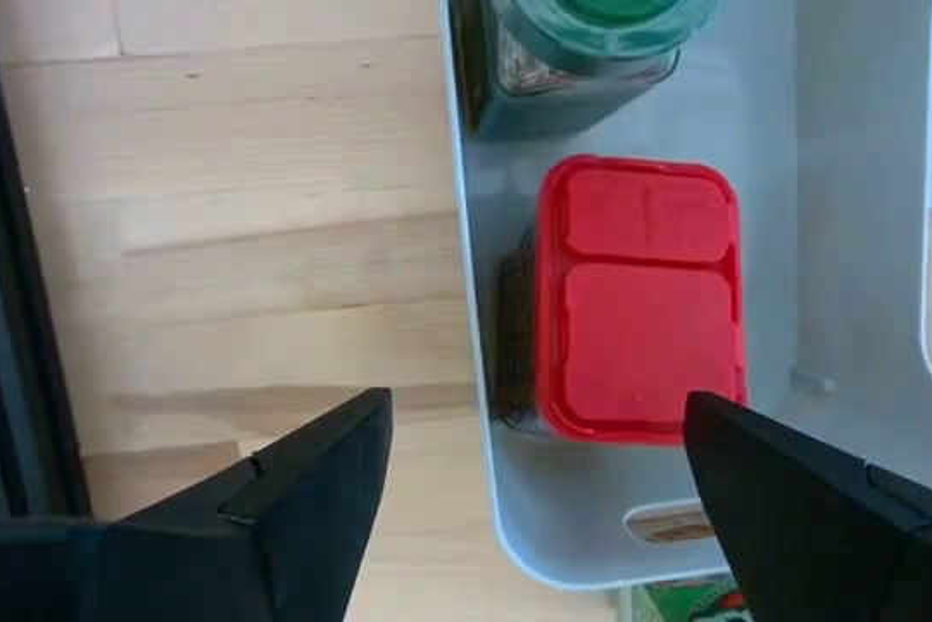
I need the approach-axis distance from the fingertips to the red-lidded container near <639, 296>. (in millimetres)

Roughly 27 mm.

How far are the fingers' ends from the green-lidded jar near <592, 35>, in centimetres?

Roughly 7 cm.

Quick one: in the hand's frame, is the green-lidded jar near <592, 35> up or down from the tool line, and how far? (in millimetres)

68 mm up.

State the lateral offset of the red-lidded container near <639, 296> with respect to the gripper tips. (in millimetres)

25 mm to the right.

